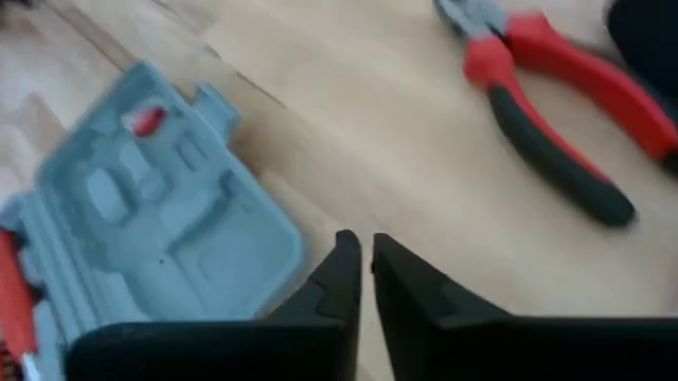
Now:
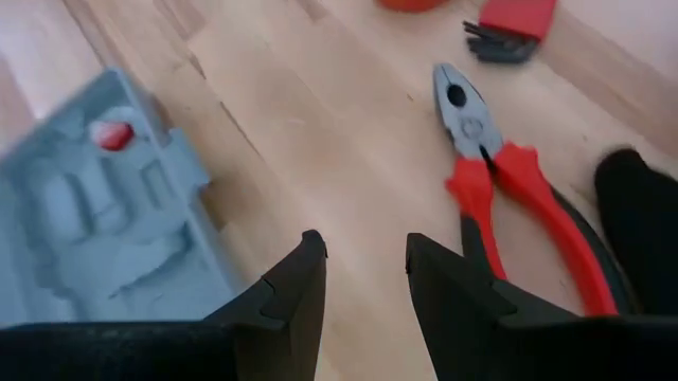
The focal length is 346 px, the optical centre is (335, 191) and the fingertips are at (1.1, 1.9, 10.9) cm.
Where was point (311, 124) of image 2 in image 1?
[325, 65]
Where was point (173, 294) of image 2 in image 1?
[220, 243]
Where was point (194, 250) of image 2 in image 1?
[235, 198]
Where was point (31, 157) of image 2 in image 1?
[71, 160]
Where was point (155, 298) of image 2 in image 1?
[203, 253]
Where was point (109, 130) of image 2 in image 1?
[142, 116]
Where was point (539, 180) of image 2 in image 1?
[554, 33]
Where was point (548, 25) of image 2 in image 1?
out of view
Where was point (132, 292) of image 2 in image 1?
[180, 253]
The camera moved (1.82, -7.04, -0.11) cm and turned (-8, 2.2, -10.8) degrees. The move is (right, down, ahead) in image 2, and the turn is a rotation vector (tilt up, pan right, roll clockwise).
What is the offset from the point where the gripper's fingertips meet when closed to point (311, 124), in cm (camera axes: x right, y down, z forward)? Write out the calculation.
Match in image 1: (325, 65)
Lens distortion: small
Corrected for the turn = (325, 65) rotated by (8, -2.2, 10.8) degrees = (341, 6)
Disparity in y = 6 - 124 = -118 px
Pixels from centre = 6 - 191 = -185 px
Depth = (focal length * move down - pixels from centre * move ahead) / disparity = (346 * (-7.04) - (-185) * (-0.11)) / (-118) = (-2435.84 - 20.35) / (-118) = -2456.19 / (-118) = 20.8 cm
Right of the camera = (x - centre x) * depth / focal length = (311 - 335) * 20.8 / 346 = -1.4 cm
Down from the camera = (y - centre y) * depth / focal length = (124 - 191) * 20.8 / 346 = -4.0 cm
Offset = (right, down, depth) - fingertips = (-1.4, -4.0, 20.8) - (1.1, 1.9, 10.9) = (-2.5, -5.9, 9.9) cm
Between the fingers? no
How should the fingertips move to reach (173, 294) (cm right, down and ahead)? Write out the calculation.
Match in image 1: (220, 243)
Lens distortion: small
Corrected for the turn = (220, 243) rotated by (8, -2.2, 10.8) degrees = (203, 171)
Disparity in y = 171 - 294 = -123 px
Pixels from centre = 171 - 191 = -20 px
Depth = (focal length * move down - pixels from centre * move ahead) / disparity = (346 * (-7.04) - (-20) * (-0.11)) / (-123) = (-2435.84 - 2.2) / (-123) = -2438.04 / (-123) = 19.8 cm
Right of the camera ~ -9.4 cm
Down from the camera ~ 6.0 cm
Offset = (right, down, depth) - fingertips = (-9.4, 6.0, 19.8) - (1.1, 1.9, 10.9) = (-10.5, 4.1, 8.9) cm
Between the fingers? no
